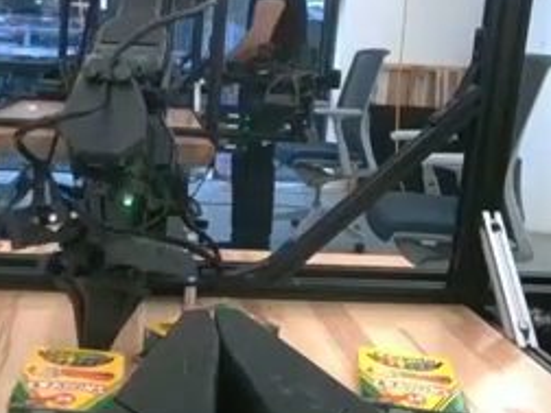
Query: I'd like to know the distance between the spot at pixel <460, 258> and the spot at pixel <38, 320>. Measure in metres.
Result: About 0.464 metres.
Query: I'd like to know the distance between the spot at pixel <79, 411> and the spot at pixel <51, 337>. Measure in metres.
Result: About 0.169 metres.
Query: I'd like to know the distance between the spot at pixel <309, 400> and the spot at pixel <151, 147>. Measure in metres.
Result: About 0.511 metres.
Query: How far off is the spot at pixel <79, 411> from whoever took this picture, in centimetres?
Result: The spot at pixel <79, 411> sits about 46.9 centimetres away.
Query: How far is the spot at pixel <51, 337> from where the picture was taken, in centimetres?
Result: It's 62.1 centimetres away.
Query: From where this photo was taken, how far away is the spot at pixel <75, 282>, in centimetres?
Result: 55.7 centimetres, roughly.
